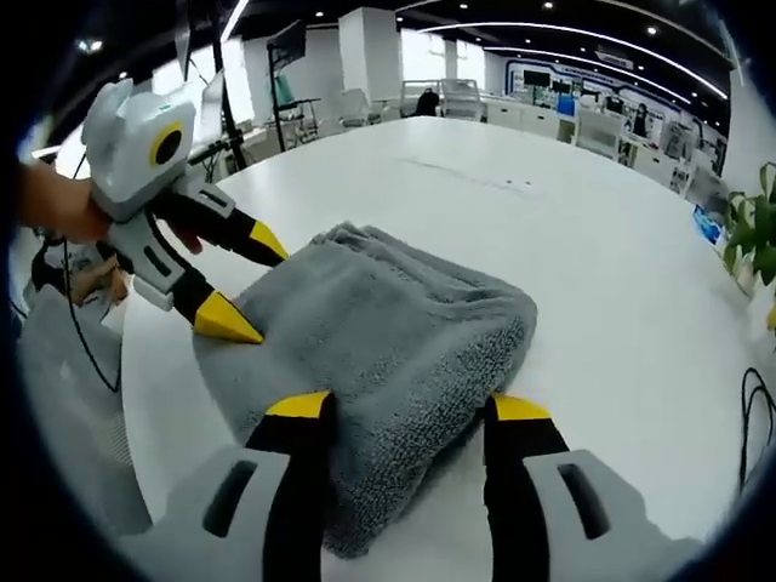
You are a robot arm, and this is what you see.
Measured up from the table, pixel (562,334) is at 0 inches.
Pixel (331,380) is 1 inch above the table.
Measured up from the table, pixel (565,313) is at 0 inches.
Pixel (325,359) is 1 inch above the table.
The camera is 6 inches above the table.
